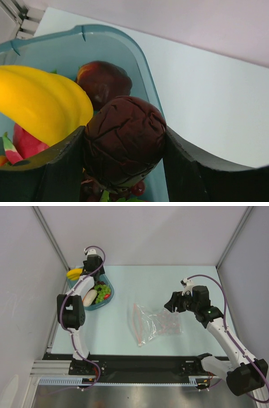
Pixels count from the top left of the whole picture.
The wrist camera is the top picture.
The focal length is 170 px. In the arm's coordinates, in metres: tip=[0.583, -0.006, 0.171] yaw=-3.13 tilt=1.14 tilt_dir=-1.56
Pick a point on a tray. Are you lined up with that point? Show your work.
Tray: pixel (117, 37)
Where the gripper would land, going straight down: (124, 128)
Gap right in the picture: about -0.010 m
Gap up in the picture: about 0.139 m
Picture right, in the arm's axes = (cos(yaw), sin(yaw)) = (cos(-3.13), sin(-3.13)) = (-1.000, -0.012)
Picture up, in the arm's axes = (-sin(yaw), cos(yaw)) = (0.012, -1.000)
Move = gap right * picture right + gap up * picture up = -0.010 * (-1.000, -0.012) + 0.139 * (0.012, -1.000) = (0.012, -0.139) m
Goal = tip + move = (0.583, -0.006) + (0.012, -0.139) = (0.595, -0.145) m
Distance to move = sqrt(0.012^2 + (-0.139)^2) = 0.140 m
Lined up (within 0.02 m)? 0.140 >= 0.02, so no
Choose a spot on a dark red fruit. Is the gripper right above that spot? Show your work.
Dark red fruit: pixel (103, 81)
Where the gripper would land, going straight down: (124, 128)
Gap right in the picture: about -0.029 m
Gap up in the picture: about 0.077 m
Picture right, in the arm's axes = (cos(yaw), sin(yaw)) = (cos(-3.13), sin(-3.13)) = (-1.000, -0.012)
Picture up, in the arm's axes = (-sin(yaw), cos(yaw)) = (0.012, -1.000)
Move = gap right * picture right + gap up * picture up = -0.029 * (-1.000, -0.012) + 0.077 * (0.012, -1.000) = (0.030, -0.077) m
Goal = tip + move = (0.583, -0.006) + (0.030, -0.077) = (0.613, -0.083) m
Distance to move = sqrt(0.030^2 + (-0.077)^2) = 0.083 m
Lined up (within 0.02 m)? 0.083 >= 0.02, so no
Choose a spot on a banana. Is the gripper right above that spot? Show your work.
Banana: pixel (31, 101)
Where the gripper would land, going straight down: (124, 128)
Gap right in the picture: about -0.078 m
Gap up in the picture: about 0.022 m
Picture right, in the arm's axes = (cos(yaw), sin(yaw)) = (cos(-3.13), sin(-3.13)) = (-1.000, -0.012)
Picture up, in the arm's axes = (-sin(yaw), cos(yaw)) = (0.012, -1.000)
Move = gap right * picture right + gap up * picture up = -0.078 * (-1.000, -0.012) + 0.022 * (0.012, -1.000) = (0.078, -0.021) m
Goal = tip + move = (0.583, -0.006) + (0.078, -0.021) = (0.661, -0.027) m
Distance to move = sqrt(0.078^2 + (-0.021)^2) = 0.081 m
Lined up (within 0.02 m)? 0.081 >= 0.02, so no
